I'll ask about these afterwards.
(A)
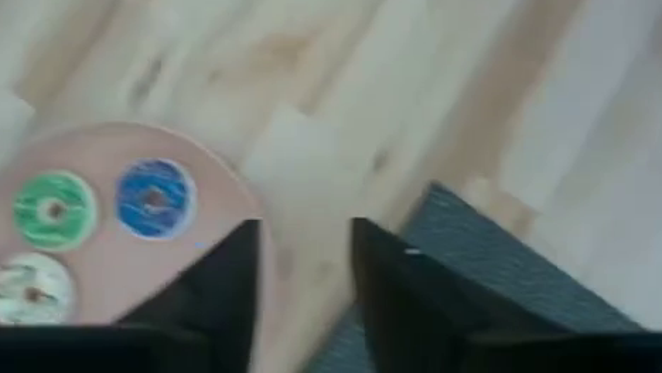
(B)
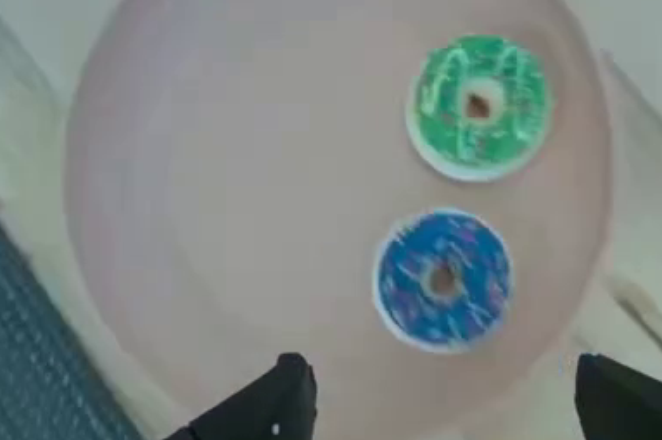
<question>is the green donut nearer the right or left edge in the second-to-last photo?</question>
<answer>left</answer>
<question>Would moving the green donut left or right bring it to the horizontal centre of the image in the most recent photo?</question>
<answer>left</answer>
